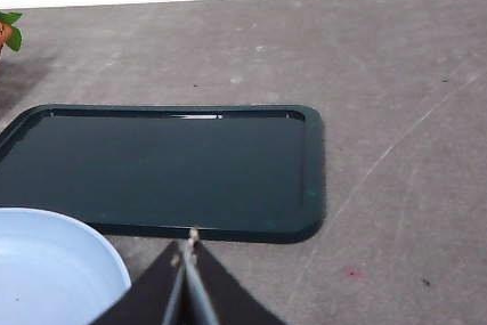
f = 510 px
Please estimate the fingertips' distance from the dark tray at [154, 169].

252 mm

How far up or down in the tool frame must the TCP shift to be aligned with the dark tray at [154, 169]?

down 77 mm

